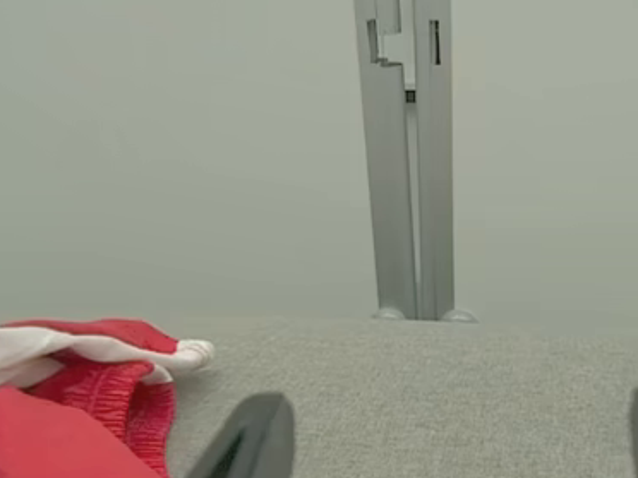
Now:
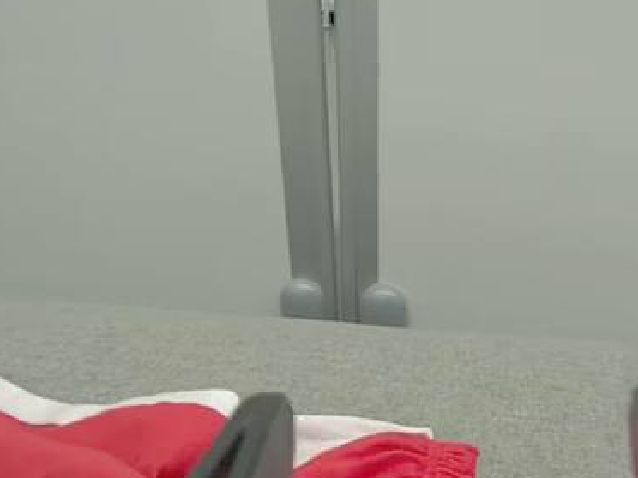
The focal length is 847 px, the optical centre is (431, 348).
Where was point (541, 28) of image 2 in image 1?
[589, 83]
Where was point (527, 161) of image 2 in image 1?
[582, 196]
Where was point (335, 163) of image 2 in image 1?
[415, 205]
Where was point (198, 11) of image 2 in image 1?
[300, 83]
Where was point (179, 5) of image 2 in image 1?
[284, 79]
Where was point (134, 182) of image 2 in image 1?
[244, 229]
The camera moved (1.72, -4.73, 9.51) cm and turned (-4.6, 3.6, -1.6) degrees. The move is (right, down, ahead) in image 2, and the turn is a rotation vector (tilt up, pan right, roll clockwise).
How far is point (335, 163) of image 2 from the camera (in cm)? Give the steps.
Same point in image 1: (415, 205)
Lens distortion: small
Corrected for the turn = (415, 205) rotated by (4.6, -3.6, 1.6) degrees = (366, 132)
Disparity in x = 366 − 335 = 31 px
Pixels from centre = 366 − 431 = -65 px
Depth = (focal length × move right − pixels from centre × move ahead) / disparity = (847 × 1.72 − (-65) × 9.51) / 31 = (1456.84 − (-618.15)) / 31 = 2074.99 / 31 = 66.9 cm
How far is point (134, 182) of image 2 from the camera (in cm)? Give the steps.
Same point in image 1: (244, 229)
Lens distortion: small
Corrected for the turn = (244, 229) rotated by (4.6, -3.6, 1.6) degrees = (189, 150)
Disparity in x = 189 − 134 = 55 px
Pixels from centre = 189 − 431 = -242 px
Depth = (focal length × move right − pixels from centre × move ahead) / disparity = (847 × 1.72 − (-242) × 9.51) / 55 = (1456.84 − (-2301.42)) / 55 = 3758.26 / 55 = 68.3 cm
